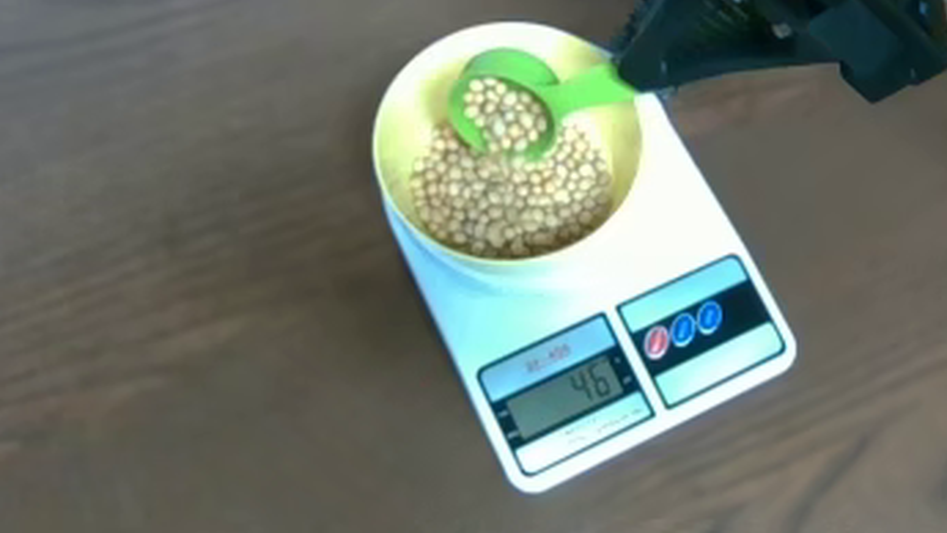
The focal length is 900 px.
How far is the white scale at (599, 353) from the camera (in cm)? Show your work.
True size ≈ 15.1 cm
Edges: (455, 358), (730, 221)
Size in pixels = √((730 − 455)² + (358 − 221)²) = 307 px
Depth = focal length × true size / size in pixels = 900 × 15.1 / 307 = 44.3 cm
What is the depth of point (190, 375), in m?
0.43
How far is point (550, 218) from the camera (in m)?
0.41
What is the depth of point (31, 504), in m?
0.40
